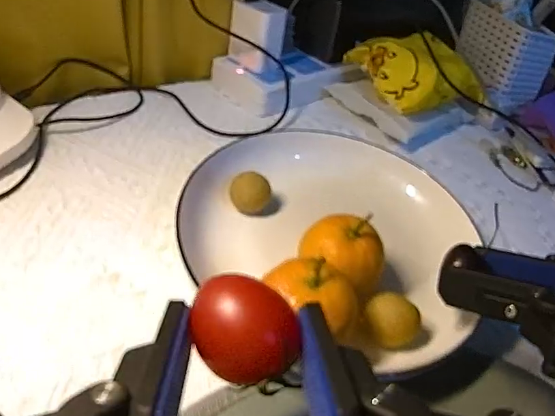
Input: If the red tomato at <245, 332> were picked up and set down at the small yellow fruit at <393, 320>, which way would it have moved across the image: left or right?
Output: right
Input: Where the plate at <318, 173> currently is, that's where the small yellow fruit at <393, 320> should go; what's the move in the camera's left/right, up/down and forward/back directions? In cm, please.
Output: left 1.8, up 7.5, forward 9.7
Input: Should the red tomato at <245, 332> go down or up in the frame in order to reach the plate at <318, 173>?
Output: up
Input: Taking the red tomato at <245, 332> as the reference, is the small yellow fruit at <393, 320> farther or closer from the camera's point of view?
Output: farther
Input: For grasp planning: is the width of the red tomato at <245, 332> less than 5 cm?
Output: yep
